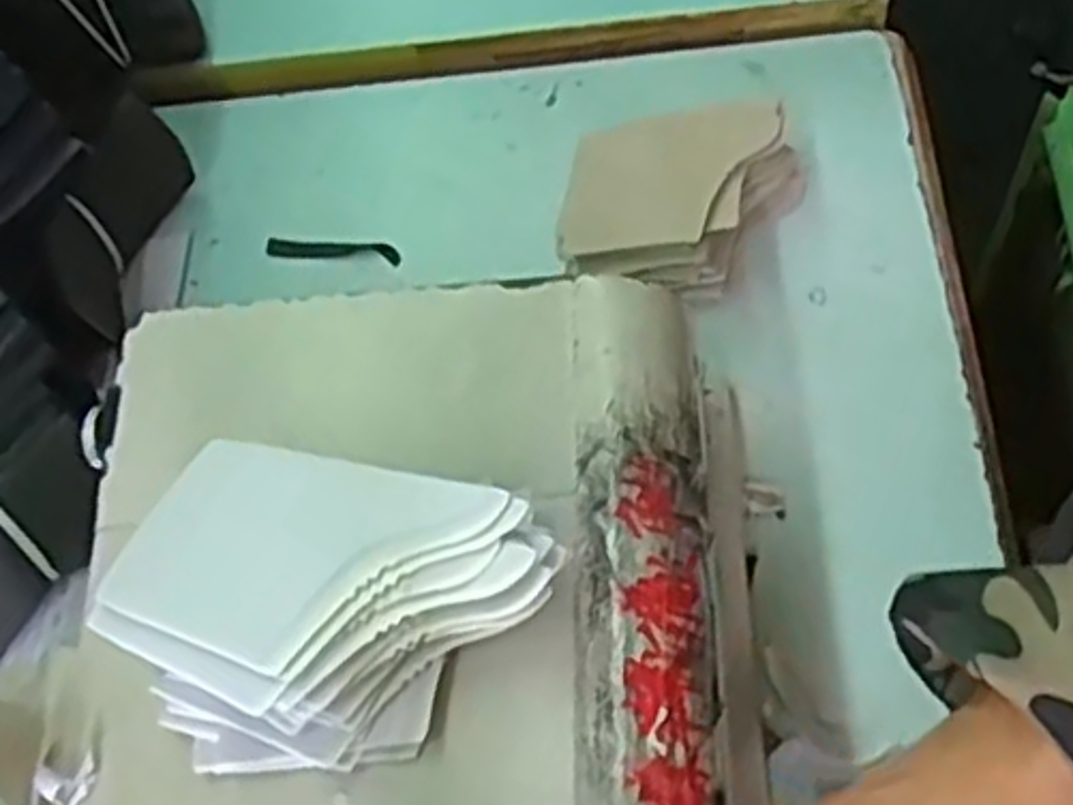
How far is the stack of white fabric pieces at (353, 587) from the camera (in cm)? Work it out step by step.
Edges: (92, 596), (551, 593)
Actual size ≈ 14.7 cm
Apparent size = √((551 − 92)² + (596 − 593)²) = 459 px
Focal length ≈ 1230 px
Depth = focal length × actual size / apparent size = 1230 × 14.7 / 459 = 39.4 cm
